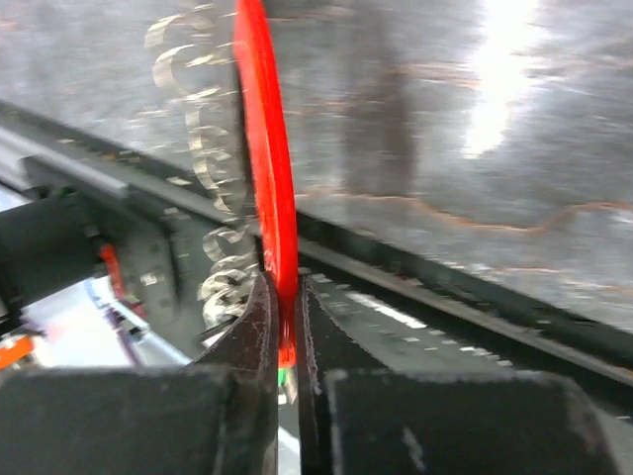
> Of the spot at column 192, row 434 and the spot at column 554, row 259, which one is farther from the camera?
the spot at column 554, row 259
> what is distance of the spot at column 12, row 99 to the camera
approx. 327 mm
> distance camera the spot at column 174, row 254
approx. 246 mm
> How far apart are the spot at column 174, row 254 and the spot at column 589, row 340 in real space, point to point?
approx. 202 mm
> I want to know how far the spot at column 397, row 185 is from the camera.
approx. 145 mm
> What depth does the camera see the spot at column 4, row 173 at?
approx. 408 mm
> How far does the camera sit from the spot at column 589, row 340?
approx. 129 mm
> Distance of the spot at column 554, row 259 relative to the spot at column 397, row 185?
approx. 52 mm
